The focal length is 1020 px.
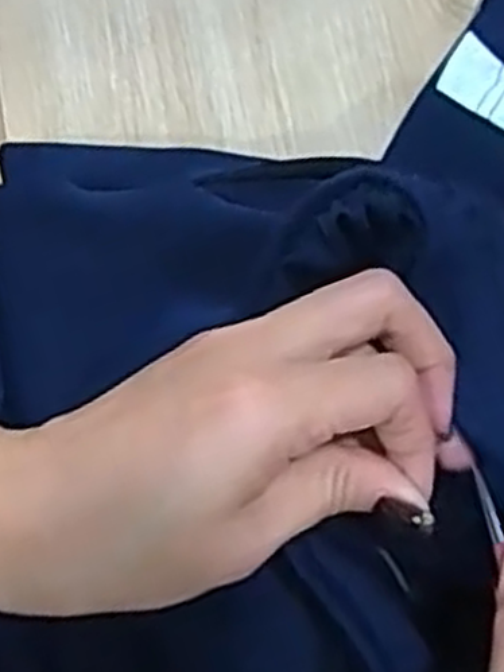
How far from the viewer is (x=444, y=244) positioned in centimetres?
32.9

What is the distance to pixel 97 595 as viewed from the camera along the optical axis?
0.955ft

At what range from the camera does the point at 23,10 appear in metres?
0.417

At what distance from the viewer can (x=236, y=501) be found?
276 mm

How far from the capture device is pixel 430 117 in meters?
0.391

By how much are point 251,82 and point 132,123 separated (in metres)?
0.050

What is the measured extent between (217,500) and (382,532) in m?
0.094

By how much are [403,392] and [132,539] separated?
0.266 ft

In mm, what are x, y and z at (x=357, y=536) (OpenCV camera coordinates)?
(33, 62, 338)

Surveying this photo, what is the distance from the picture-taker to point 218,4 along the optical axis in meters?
0.407

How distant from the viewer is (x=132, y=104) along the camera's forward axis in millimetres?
401

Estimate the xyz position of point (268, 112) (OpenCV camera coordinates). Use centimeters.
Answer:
(0.7, -8.9, 40.0)

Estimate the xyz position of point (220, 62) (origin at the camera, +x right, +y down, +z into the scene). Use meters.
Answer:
(-0.013, -0.110, 0.402)

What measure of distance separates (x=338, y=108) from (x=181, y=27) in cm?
7.3

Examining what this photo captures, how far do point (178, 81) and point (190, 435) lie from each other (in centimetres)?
18.3

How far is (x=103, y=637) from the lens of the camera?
36.0 cm

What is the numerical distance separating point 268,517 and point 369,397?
0.139 ft

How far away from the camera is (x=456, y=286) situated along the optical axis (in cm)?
32.9
